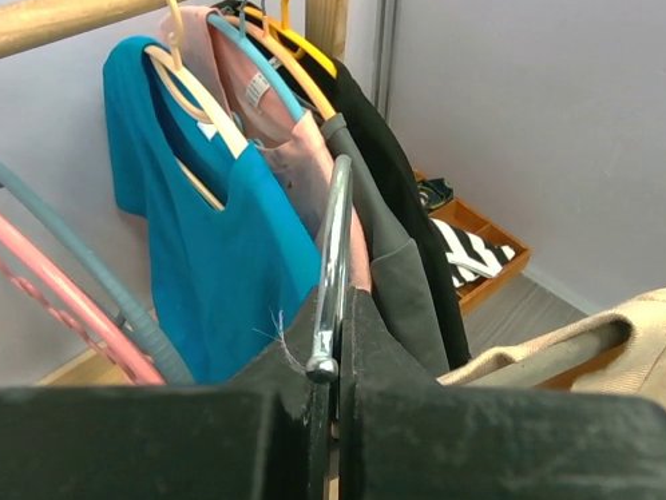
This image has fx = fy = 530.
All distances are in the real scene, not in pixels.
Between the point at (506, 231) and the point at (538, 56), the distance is 31.4 centimeters.
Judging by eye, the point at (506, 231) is 94.2 centimeters from the camera.
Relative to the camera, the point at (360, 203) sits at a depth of 42.1 centimeters.
